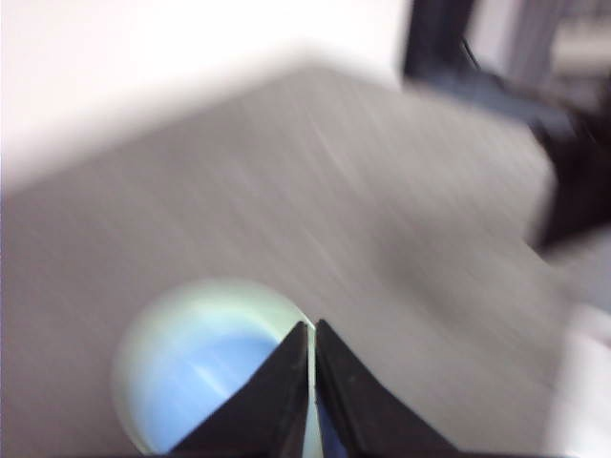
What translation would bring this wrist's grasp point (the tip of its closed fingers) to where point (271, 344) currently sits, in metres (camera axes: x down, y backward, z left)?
(0.096, -0.350, 0.046)

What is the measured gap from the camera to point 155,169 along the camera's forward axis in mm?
743

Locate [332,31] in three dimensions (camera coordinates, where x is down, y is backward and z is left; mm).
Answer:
(-464, -1020, -47)

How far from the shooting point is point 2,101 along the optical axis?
599 mm

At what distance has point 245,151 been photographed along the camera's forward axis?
0.815 metres

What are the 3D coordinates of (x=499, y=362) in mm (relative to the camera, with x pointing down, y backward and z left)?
(148, -487, -209)

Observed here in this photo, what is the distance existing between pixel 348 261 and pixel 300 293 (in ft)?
0.300

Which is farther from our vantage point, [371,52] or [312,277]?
[371,52]

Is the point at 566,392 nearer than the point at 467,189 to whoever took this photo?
Yes

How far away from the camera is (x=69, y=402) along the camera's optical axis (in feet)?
1.356

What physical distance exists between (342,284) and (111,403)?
289 millimetres

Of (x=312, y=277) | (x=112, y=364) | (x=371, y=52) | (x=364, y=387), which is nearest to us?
(x=364, y=387)

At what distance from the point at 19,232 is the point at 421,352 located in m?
0.552

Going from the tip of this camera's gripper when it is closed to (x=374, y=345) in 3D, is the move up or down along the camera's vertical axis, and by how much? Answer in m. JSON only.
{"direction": "down", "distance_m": 0.102}

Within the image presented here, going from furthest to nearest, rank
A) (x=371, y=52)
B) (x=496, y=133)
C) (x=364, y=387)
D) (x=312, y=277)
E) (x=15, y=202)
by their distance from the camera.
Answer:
(x=371, y=52) → (x=496, y=133) → (x=15, y=202) → (x=312, y=277) → (x=364, y=387)

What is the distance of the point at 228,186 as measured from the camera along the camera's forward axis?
0.723 meters

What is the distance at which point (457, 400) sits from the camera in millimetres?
446

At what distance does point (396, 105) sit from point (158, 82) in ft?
1.786

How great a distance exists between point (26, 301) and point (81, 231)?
0.133 m

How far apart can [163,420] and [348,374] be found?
34.7cm

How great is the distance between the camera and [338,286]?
55.9 cm

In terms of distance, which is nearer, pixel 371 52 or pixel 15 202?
pixel 15 202

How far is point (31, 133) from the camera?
0.653 metres

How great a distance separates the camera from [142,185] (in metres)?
0.704

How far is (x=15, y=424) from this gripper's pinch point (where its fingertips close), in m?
0.409

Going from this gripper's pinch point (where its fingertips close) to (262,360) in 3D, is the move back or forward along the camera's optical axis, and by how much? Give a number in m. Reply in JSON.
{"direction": "forward", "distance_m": 0.327}

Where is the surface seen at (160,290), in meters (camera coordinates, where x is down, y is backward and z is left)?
(0.075, -0.536, 0.187)
